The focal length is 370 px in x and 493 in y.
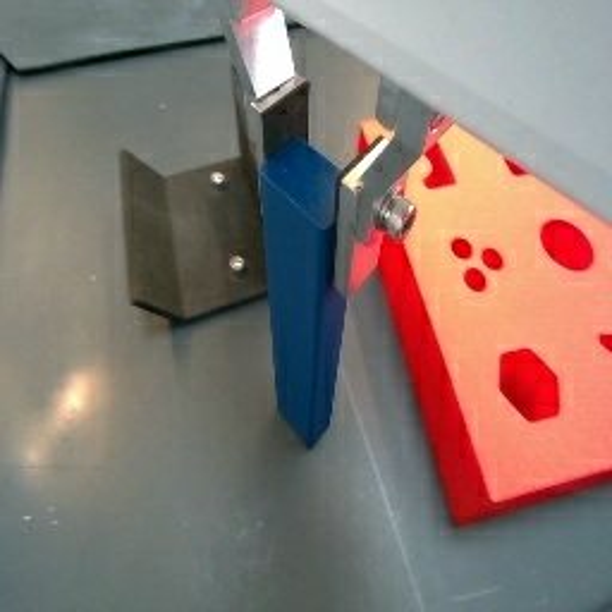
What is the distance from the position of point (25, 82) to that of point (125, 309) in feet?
0.893

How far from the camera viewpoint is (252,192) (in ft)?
1.047

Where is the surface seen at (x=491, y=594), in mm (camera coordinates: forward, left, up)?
(209, -109, -122)

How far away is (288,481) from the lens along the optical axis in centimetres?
23.2

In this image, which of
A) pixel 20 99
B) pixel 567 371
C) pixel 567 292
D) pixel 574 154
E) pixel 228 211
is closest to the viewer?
pixel 574 154

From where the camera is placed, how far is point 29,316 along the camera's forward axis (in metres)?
0.278

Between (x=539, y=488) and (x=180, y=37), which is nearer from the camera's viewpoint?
(x=539, y=488)

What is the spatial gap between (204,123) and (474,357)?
11.96 inches

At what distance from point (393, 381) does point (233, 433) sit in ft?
0.373

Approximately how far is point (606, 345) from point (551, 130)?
0.747ft

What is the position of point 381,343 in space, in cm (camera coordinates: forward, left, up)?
(27.6, -6.1, -2.1)

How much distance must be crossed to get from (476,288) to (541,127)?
0.199 meters

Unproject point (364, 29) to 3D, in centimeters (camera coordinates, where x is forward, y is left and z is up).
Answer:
(7.7, -1.4, 4.3)

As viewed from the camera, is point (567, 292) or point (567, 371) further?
point (567, 292)

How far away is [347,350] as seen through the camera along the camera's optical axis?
0.273m

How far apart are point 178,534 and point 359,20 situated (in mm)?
219

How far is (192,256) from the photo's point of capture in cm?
29.7

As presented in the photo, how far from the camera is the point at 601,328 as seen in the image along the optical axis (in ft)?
0.741

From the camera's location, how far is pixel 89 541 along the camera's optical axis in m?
0.215

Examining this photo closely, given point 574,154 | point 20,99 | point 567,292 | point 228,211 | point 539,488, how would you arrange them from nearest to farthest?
point 574,154 < point 539,488 < point 567,292 < point 228,211 < point 20,99

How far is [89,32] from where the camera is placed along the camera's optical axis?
410mm

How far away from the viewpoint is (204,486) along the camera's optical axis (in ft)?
0.754

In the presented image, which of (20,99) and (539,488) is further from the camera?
(20,99)
